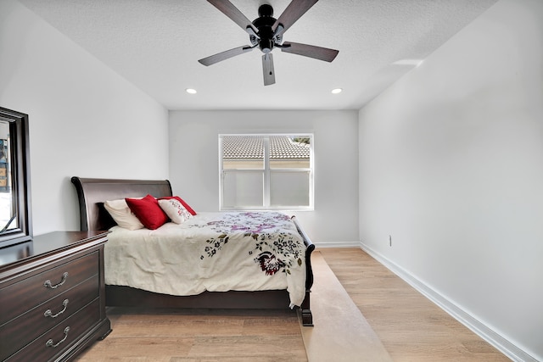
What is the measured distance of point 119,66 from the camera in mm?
2631

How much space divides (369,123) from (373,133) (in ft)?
0.77

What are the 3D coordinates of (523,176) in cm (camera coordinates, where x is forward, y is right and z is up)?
(159, 164, 3)

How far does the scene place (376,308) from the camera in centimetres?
231

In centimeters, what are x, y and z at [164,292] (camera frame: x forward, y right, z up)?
(210, -92, -96)

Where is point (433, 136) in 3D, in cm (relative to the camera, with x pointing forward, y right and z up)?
(246, 163, 45)

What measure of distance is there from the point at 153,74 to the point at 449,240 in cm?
355

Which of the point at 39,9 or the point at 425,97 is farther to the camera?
the point at 425,97

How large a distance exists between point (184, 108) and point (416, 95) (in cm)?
345

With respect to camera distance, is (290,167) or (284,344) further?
(290,167)

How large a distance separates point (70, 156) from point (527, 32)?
3555mm

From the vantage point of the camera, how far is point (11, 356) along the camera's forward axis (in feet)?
3.93

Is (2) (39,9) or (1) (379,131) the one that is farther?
(1) (379,131)

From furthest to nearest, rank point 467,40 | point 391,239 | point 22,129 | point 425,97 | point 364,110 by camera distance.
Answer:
point 364,110
point 391,239
point 425,97
point 467,40
point 22,129

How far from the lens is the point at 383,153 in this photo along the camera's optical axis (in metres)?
3.50

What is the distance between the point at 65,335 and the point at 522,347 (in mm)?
2935

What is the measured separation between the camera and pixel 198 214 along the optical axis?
330 centimetres

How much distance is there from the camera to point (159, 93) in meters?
3.44

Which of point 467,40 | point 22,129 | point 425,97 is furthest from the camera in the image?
point 425,97

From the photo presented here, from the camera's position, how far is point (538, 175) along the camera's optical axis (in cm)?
150

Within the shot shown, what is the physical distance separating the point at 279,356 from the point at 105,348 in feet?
4.22

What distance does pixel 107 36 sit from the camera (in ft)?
6.85

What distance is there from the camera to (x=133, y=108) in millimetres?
3154
